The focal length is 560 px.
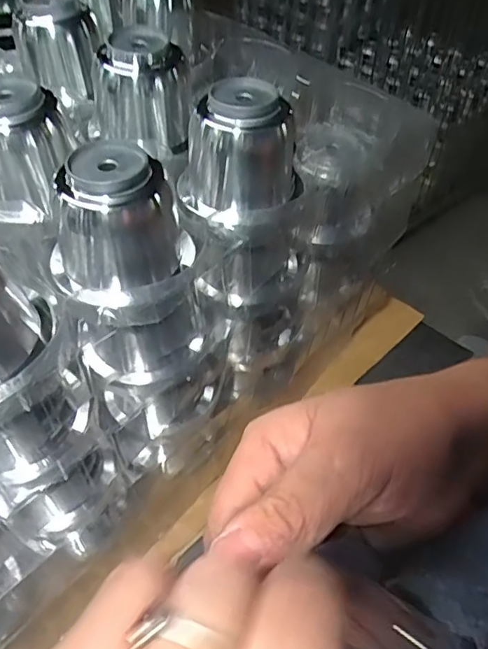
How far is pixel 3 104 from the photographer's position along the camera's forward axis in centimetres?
35.6

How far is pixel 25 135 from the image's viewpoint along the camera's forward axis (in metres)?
0.36

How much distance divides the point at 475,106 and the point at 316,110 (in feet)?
6.68

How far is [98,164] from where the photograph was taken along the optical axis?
1.030 ft

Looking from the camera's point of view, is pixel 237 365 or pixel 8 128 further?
pixel 237 365

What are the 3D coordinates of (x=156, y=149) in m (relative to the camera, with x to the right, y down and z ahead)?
(-0.068, -0.137, 0.437)

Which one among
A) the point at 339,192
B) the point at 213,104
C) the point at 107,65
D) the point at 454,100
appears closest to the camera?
the point at 213,104

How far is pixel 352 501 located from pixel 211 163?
27.0 centimetres

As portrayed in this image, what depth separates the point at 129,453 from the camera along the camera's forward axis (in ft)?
1.49

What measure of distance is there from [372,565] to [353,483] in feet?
0.20

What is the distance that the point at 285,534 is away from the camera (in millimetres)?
168

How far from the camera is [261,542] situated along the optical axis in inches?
6.60

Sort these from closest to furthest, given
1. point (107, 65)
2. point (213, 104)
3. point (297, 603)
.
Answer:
point (297, 603)
point (213, 104)
point (107, 65)

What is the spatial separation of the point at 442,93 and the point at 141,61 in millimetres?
2065

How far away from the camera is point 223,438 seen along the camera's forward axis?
50.0 cm

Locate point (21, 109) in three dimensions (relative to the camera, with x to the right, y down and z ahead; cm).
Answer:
(-14.3, -13.8, 35.9)

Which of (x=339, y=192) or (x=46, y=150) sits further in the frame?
(x=339, y=192)

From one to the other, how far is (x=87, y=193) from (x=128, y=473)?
249mm

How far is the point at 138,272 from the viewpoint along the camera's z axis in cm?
34.4

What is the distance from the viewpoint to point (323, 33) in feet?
8.57

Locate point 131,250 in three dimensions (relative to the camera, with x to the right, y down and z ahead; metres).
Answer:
(-0.067, -0.044, 0.333)

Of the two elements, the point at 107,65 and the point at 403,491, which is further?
the point at 107,65

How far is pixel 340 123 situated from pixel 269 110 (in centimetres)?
18.0
